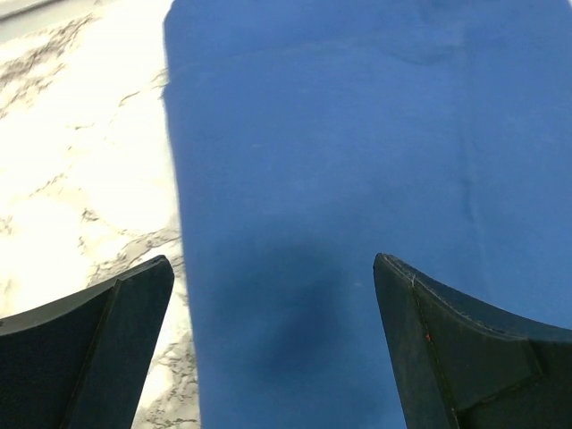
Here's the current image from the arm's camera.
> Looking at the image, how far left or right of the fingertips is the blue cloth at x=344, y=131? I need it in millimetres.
38 to the right
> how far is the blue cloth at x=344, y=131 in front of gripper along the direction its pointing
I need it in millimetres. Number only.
77
